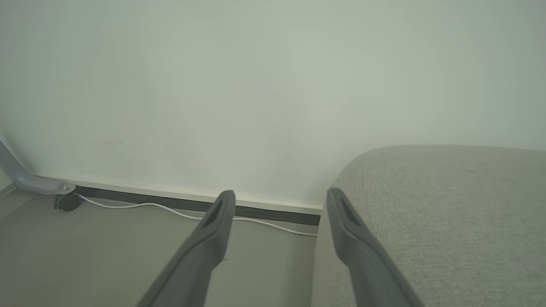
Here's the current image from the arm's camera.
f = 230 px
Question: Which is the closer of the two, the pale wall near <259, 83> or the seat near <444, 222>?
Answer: seat

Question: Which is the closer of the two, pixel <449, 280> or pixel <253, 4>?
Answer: pixel <449, 280>

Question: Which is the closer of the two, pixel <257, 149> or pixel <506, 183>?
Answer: pixel <506, 183>

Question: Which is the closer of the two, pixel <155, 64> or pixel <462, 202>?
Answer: pixel <462, 202>

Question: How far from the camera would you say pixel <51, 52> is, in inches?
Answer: 19.3

